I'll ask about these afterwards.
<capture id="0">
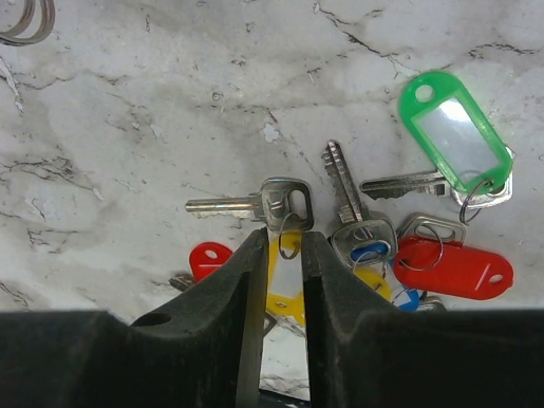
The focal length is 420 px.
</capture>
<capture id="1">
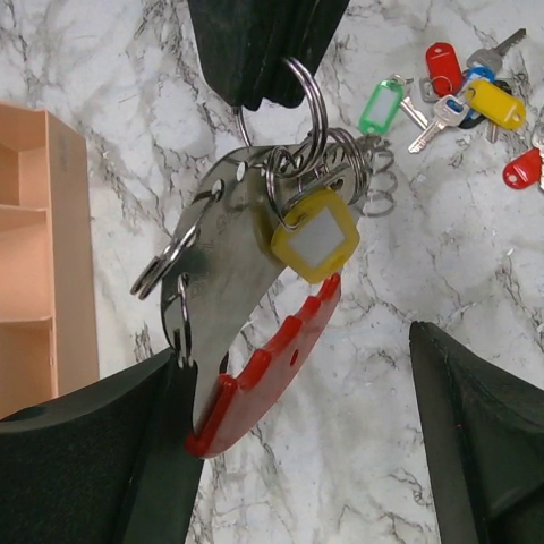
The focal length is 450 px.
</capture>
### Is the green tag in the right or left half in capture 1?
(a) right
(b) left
a

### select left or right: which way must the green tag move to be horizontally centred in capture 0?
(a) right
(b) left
b

